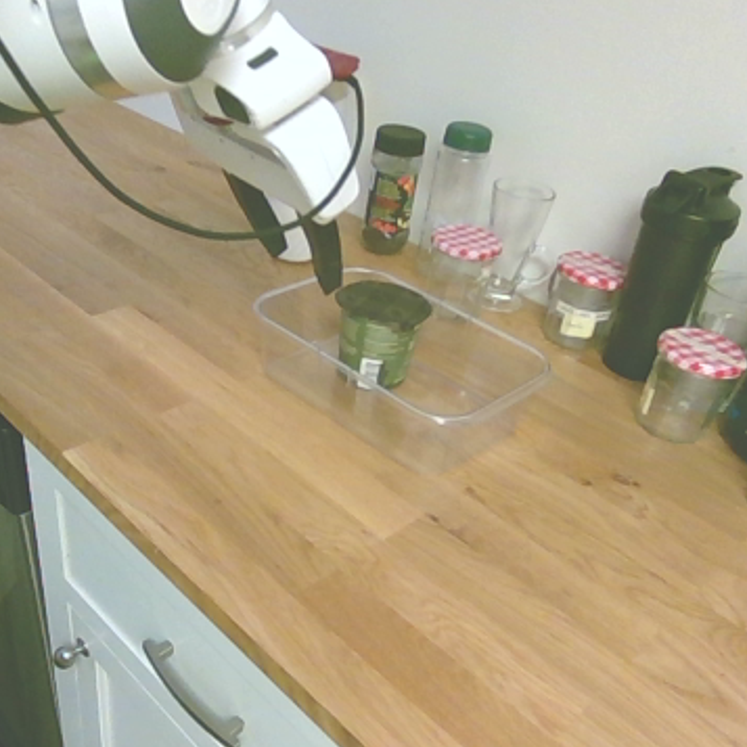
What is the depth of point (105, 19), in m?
0.42
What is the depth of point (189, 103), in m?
0.56
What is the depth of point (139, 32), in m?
0.42
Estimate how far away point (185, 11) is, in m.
0.43
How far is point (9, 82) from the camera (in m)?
0.47
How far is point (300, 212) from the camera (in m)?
0.61
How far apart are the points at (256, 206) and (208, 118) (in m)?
0.12
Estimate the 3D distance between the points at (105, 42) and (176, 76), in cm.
4.2
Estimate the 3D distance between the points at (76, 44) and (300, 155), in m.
0.15
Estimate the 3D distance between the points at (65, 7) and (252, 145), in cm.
18.7
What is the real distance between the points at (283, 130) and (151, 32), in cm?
12.2
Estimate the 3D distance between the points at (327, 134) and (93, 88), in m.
0.15
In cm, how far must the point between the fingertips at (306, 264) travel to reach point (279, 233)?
4.3
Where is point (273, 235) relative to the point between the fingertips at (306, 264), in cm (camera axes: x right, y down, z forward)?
-2.9, -2.9, 1.4
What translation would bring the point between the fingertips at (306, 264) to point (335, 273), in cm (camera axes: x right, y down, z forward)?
2.3, 1.7, -4.3
